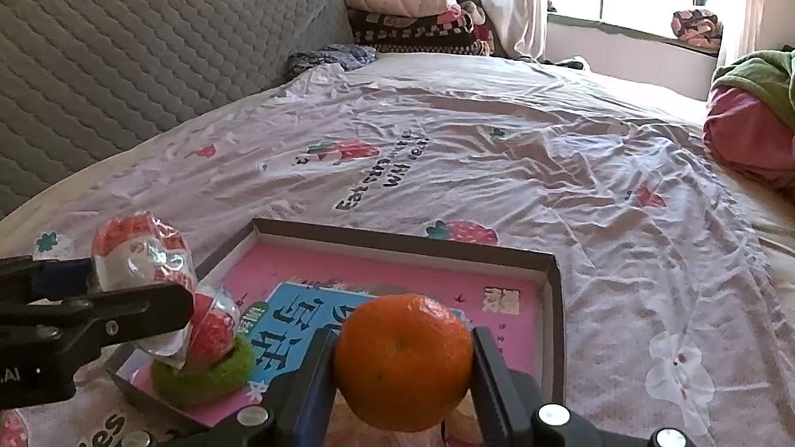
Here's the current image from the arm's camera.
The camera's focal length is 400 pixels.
estimated depth of the grey shallow box near column 494, row 261	35.4 cm
distance from camera to the orange near column 403, row 352	9.9 cm
the grey quilted headboard near column 90, row 51 ↔ the grey shallow box near column 494, row 261 distance	88.5 cm
required jaw opening for the orange near column 403, row 352	3.7 cm
